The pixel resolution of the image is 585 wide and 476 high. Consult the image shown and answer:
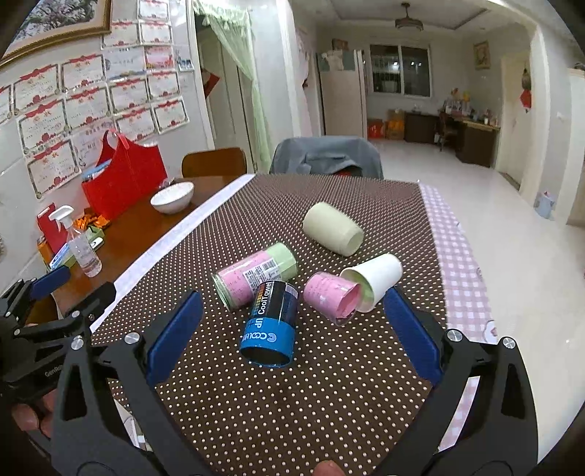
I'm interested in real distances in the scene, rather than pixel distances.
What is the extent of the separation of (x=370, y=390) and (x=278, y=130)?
248.2 centimetres

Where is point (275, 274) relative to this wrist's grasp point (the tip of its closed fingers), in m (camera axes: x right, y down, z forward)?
(-0.028, 0.036, 0.218)

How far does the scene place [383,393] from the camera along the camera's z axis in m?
0.21

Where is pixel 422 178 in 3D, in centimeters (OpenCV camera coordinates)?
(160.1, -59.8, 242.2)

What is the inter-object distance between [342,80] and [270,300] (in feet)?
12.61

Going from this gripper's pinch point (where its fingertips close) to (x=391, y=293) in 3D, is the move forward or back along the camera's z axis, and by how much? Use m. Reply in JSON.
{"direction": "back", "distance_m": 0.025}

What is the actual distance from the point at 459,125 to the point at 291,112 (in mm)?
2996

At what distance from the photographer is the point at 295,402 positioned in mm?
215

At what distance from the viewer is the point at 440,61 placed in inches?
117.85

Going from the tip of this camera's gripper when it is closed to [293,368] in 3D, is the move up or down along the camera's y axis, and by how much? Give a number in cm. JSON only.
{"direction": "down", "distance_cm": 15.0}

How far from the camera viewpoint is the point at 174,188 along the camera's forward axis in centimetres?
77.2

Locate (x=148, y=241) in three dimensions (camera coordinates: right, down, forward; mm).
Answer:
(-423, 42, 560)

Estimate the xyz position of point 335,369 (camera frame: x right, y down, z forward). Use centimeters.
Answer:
(5.4, 18.5, 24.8)

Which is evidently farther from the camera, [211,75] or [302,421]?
[211,75]

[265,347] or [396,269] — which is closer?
[265,347]

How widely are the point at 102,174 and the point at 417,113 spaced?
496.8 centimetres

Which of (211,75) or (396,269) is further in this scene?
(211,75)

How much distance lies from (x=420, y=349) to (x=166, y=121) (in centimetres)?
154.8

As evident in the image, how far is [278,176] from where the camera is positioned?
82.8 cm

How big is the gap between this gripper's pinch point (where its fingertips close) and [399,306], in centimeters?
6.0

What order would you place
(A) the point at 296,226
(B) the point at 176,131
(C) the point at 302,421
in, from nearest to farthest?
(C) the point at 302,421 < (A) the point at 296,226 < (B) the point at 176,131

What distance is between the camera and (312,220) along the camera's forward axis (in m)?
0.44

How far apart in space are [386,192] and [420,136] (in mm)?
4245

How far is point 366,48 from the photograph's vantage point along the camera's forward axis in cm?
344.3

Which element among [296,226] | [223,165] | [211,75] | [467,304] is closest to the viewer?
[467,304]

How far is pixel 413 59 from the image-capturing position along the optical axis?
3.23 m

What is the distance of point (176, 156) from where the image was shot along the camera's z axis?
1.29 m
